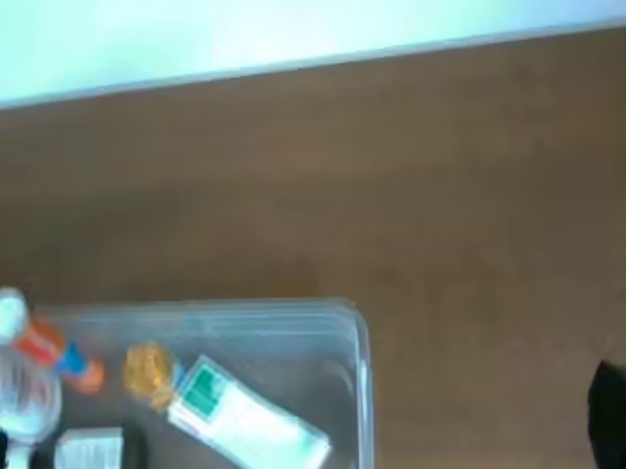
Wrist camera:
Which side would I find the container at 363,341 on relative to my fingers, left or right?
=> right
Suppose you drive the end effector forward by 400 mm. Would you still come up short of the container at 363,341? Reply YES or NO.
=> NO
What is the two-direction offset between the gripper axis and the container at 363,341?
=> right by 71 mm / down by 206 mm
